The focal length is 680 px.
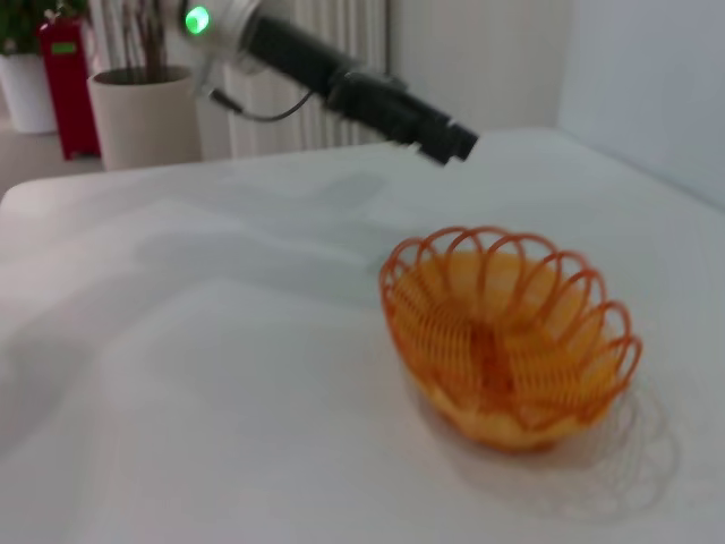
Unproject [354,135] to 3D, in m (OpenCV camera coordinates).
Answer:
(-0.040, -0.343, 1.703)

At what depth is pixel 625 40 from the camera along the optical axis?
667mm

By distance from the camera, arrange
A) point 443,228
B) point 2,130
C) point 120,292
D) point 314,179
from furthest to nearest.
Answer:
point 2,130 → point 314,179 → point 443,228 → point 120,292

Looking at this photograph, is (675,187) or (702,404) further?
(675,187)

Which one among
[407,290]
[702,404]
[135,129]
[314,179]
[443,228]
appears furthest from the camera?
[135,129]

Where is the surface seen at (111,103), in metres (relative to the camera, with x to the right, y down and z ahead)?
(-0.749, -0.493, 2.007)

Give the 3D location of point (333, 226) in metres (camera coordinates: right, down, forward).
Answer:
(-0.030, -0.039, 0.565)

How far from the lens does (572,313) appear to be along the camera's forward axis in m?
0.392

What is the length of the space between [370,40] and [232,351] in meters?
1.241

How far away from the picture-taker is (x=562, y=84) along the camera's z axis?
783 millimetres

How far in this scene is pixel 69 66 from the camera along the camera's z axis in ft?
9.118

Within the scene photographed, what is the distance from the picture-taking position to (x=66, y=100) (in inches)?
111.62

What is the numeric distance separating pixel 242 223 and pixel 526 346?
28.1 cm

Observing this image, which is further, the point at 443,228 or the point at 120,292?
the point at 443,228

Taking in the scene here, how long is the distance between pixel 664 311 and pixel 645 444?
0.133 m

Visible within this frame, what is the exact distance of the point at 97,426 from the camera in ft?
1.138

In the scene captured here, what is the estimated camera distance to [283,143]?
1704 mm

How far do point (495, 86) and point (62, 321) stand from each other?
2.563ft

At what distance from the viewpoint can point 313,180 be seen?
66.5 centimetres

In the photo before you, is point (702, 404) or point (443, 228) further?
point (443, 228)

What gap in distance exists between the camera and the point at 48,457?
328 mm

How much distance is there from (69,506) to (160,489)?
0.038 meters

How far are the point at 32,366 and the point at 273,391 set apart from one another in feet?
0.473
